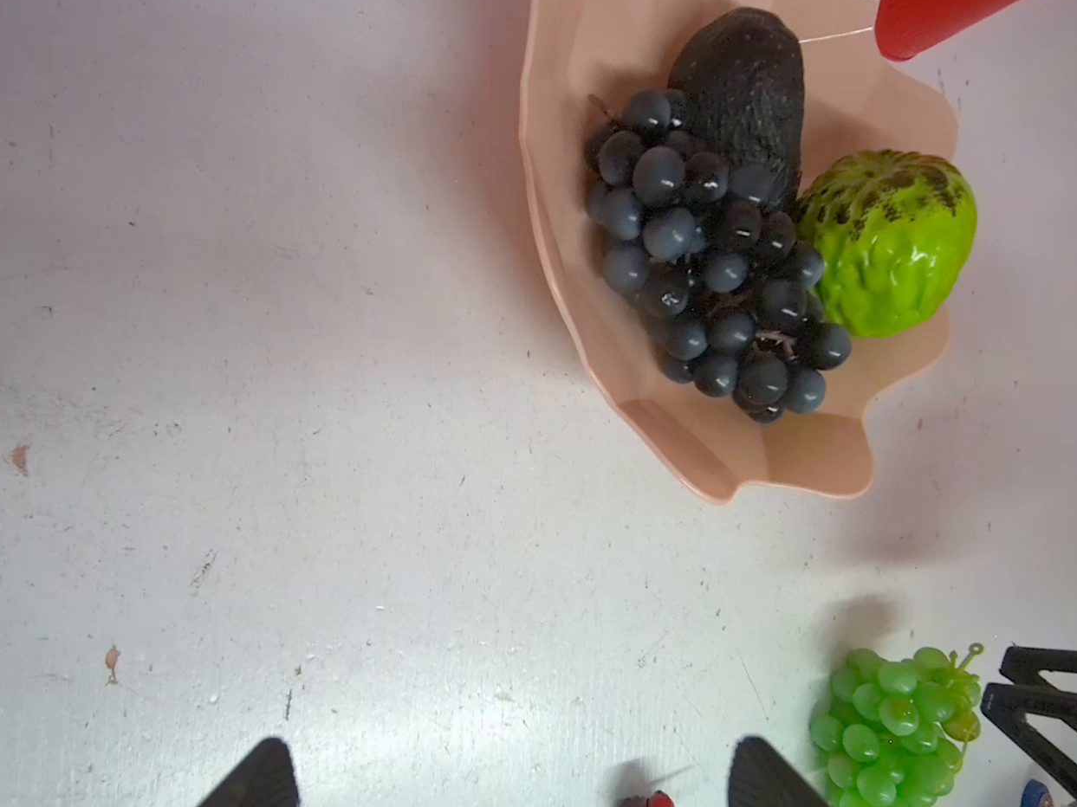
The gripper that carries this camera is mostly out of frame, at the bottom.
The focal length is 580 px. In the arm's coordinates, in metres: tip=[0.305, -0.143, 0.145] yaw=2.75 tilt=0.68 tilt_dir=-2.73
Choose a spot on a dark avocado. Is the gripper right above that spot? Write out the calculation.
Dark avocado: at (740, 76)
Going straight down, the gripper lands at: (321, 597)
Gap right in the picture ≈ 0.148 m
Gap up in the picture ≈ 0.188 m
Picture right, in the arm's axes = (cos(yaw), sin(yaw)) = (cos(2.75), sin(2.75)) = (-0.924, 0.382)
Picture up, in the arm's axes = (-sin(yaw), cos(yaw)) = (-0.382, -0.924)
Move = gap right * picture right + gap up * picture up = 0.148 * (-0.924, 0.382) + 0.188 * (-0.382, -0.924) = (-0.209, -0.117) m
Target = tip + move = (0.305, -0.143) + (-0.209, -0.117) = (0.096, -0.260) m
Distance to move = sqrt((-0.209)^2 + (-0.117)^2) = 0.240 m
Lined up (within 0.02 m)? 0.240 >= 0.02, so no
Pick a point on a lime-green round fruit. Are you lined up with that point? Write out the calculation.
Lime-green round fruit: at (890, 217)
Going straight down, the gripper lands at: (321, 597)
Gap right in the picture ≈ 0.203 m
Gap up in the picture ≈ 0.136 m
Picture right, in the arm's axes = (cos(yaw), sin(yaw)) = (cos(2.75), sin(2.75)) = (-0.924, 0.382)
Picture up, in the arm's axes = (-sin(yaw), cos(yaw)) = (-0.382, -0.924)
Move = gap right * picture right + gap up * picture up = 0.203 * (-0.924, 0.382) + 0.136 * (-0.382, -0.924) = (-0.240, -0.048) m
Target = tip + move = (0.305, -0.143) + (-0.240, -0.048) = (0.065, -0.191) m
Distance to move = sqrt((-0.240)^2 + (-0.048)^2) = 0.245 m
Lined up (within 0.02 m)? 0.245 >= 0.02, so no
